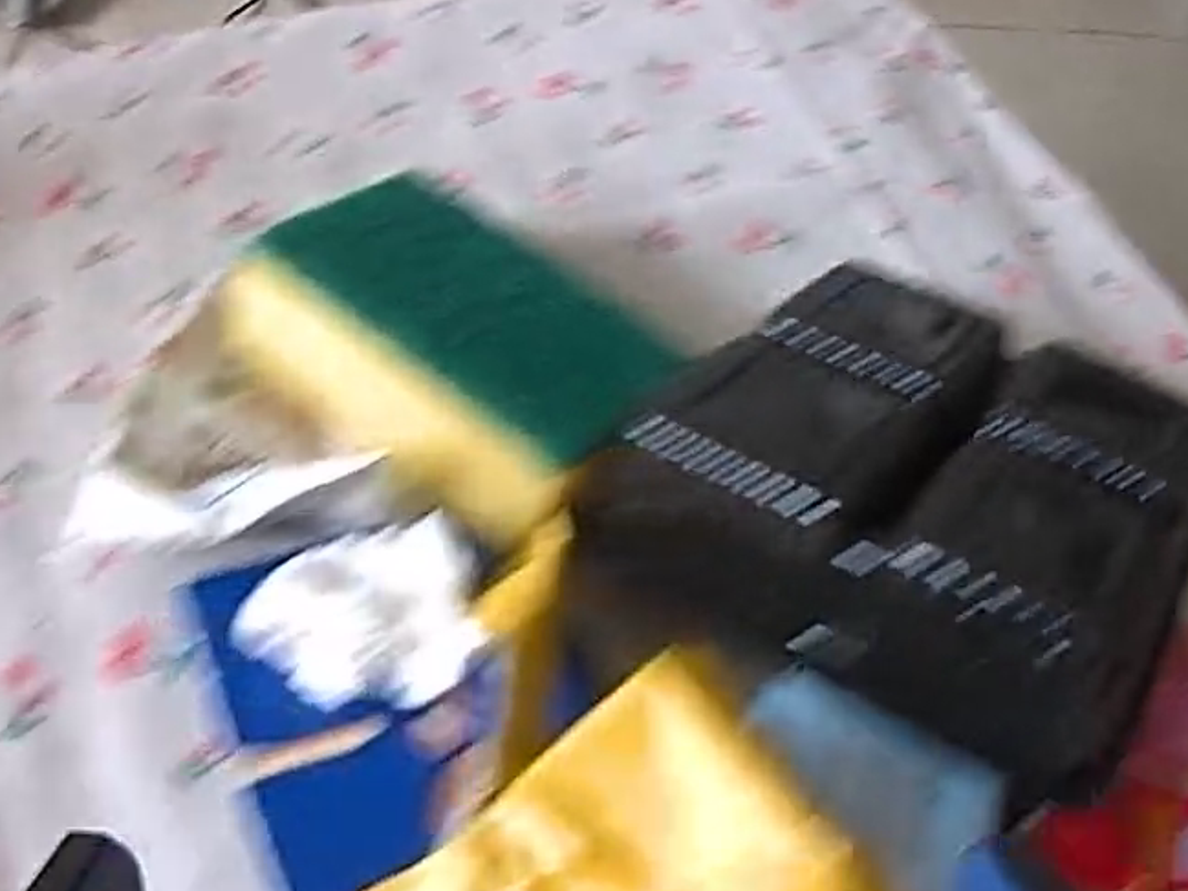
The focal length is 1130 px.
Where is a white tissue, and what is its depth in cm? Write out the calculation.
Pixel: (350, 617)
Edges: (338, 540), (376, 700)
Size in the image = sqrt((376 - 338)^2 + (700 - 540)^2) = 164 px
Physical size ≈ 3.1 cm
Distance from the camera = focal length * physical size / size in the image = 1130 * 3.1 / 164 = 21.4 cm
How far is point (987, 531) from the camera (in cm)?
18.0
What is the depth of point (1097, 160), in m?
0.889
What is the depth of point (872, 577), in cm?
18.1
